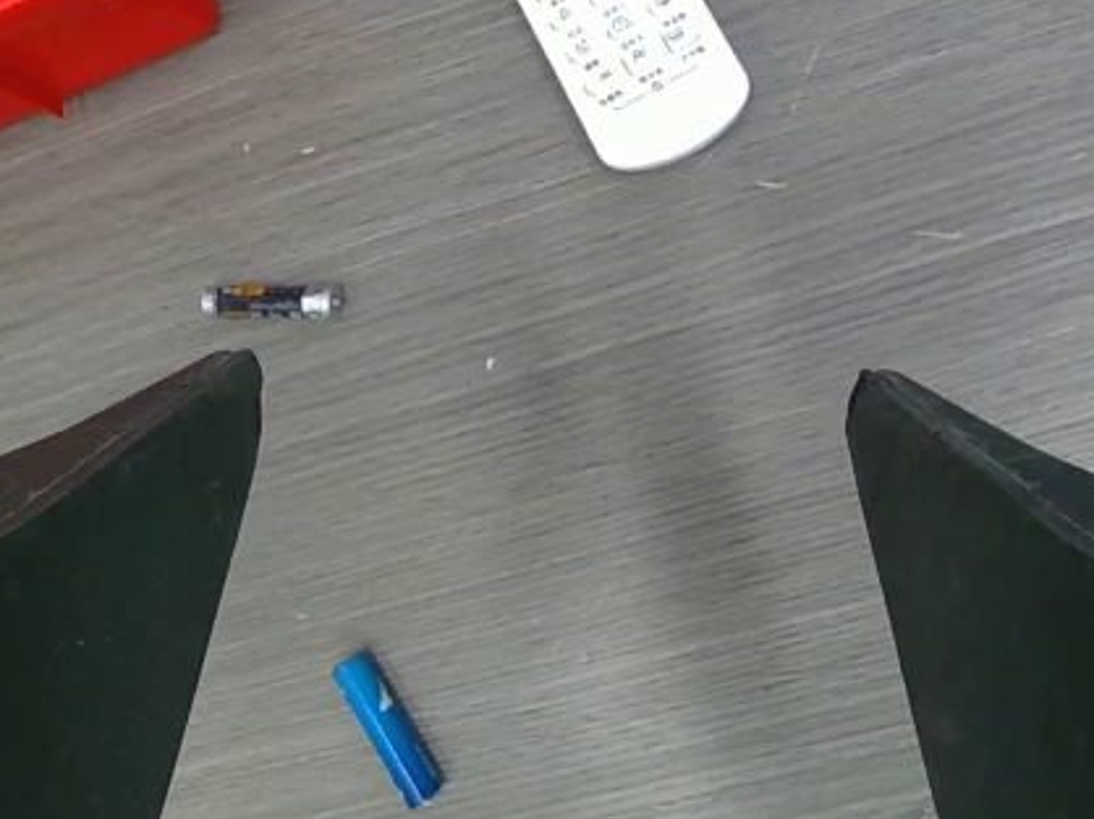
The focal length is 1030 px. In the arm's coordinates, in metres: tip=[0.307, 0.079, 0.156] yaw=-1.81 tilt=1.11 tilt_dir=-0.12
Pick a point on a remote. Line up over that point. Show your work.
Remote: at (645, 61)
Where the gripper would land: (677, 437)
Gap right in the picture ≈ -0.003 m
Gap up in the picture ≈ 0.101 m
Picture right, in the arm's axes = (cos(yaw), sin(yaw)) = (cos(-1.81), sin(-1.81)) = (-0.237, -0.972)
Picture up, in the arm's axes = (-sin(yaw), cos(yaw)) = (0.972, -0.237)
Move = gap right × picture right + gap up × picture up = -0.003 × (-0.237, -0.972) + 0.101 × (0.972, -0.237) = (0.099, -0.021) m
Target = tip + move = (0.307, 0.079) + (0.099, -0.021) = (0.406, 0.058) m
Length of the move = √(0.099² + (-0.021)²) = 0.101 m
Already lined up (within 0.02 m)? 0.101 ≥ 0.02, so no
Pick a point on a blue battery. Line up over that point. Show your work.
Blue battery: at (359, 676)
Where the gripper would land: (677, 437)
Gap right in the picture ≈ -0.087 m
Gap up in the picture ≈ -0.064 m
Picture right, in the arm's axes = (cos(yaw), sin(yaw)) = (cos(-1.81), sin(-1.81)) = (-0.237, -0.972)
Picture up, in the arm's axes = (-sin(yaw), cos(yaw)) = (0.972, -0.237)
Move = gap right × picture right + gap up × picture up = -0.087 × (-0.237, -0.972) + (-0.064) × (0.972, -0.237) = (-0.042, 0.100) m
Target = tip + move = (0.307, 0.079) + (-0.042, 0.100) = (0.265, 0.179) m
Length of the move = √((-0.042)² + 0.100²) = 0.108 m
Already lined up (within 0.02 m)? 0.108 ≥ 0.02, so no
